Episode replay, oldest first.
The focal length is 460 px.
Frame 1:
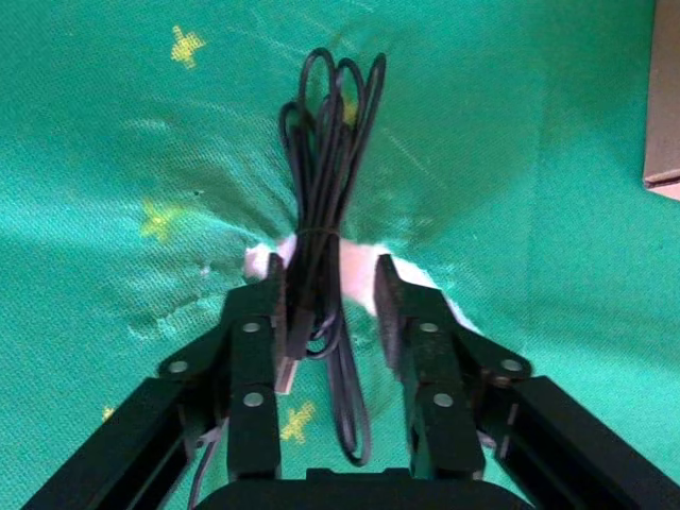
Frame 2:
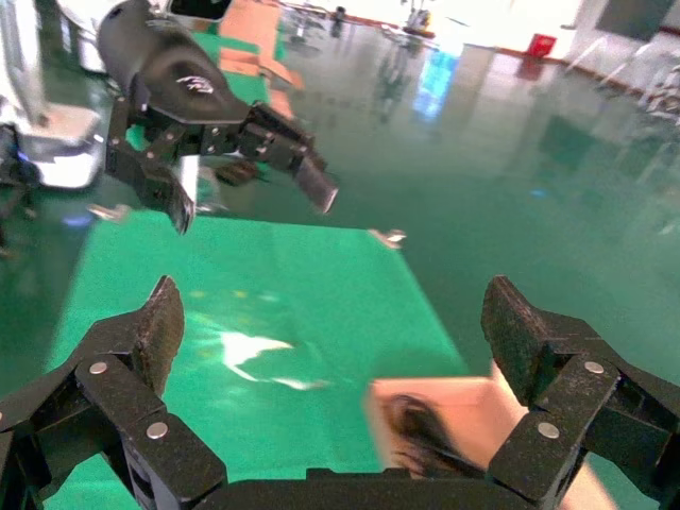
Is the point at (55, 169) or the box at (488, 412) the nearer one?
The box at (488, 412)

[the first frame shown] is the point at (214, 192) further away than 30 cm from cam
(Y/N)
N

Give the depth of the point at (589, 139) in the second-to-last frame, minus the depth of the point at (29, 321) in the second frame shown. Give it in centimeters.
-109.0 cm

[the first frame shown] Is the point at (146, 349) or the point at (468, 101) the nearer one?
The point at (146, 349)

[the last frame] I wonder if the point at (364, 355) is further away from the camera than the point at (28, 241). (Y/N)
N

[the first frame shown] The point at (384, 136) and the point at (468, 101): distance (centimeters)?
4.5 cm

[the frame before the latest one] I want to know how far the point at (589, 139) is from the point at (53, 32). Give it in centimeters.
23.3 cm

